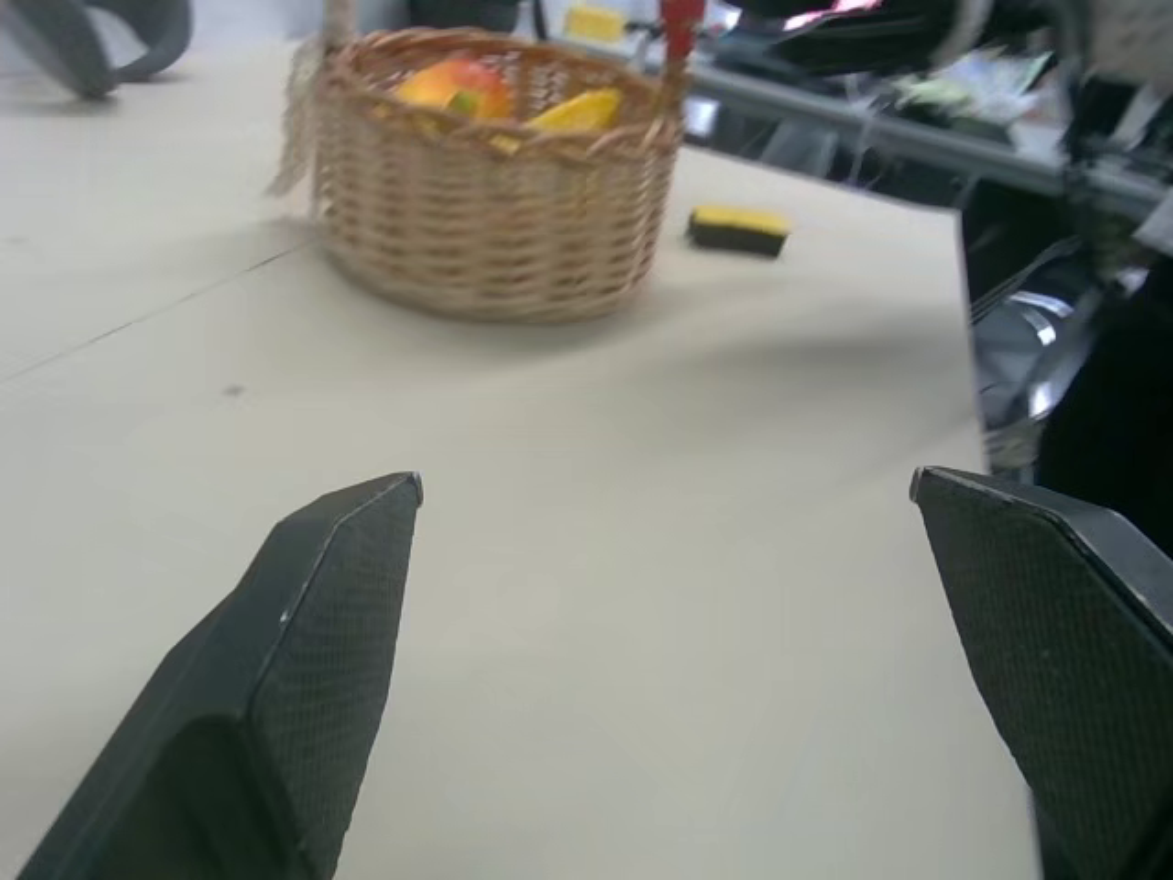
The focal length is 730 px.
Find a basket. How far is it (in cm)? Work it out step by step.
Pixel: (486, 220)
Opposite edges: (317, 148), (662, 206)
Size in the image = sqrt((662 - 317)^2 + (206 - 148)^2) = 350 px
Real size: about 16.5 cm
Distance from the camera = focal length * real size / size in the image = 730 * 16.5 / 350 = 34.4 cm
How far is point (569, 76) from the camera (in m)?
0.436
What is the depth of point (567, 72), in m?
0.437
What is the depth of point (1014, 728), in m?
0.078
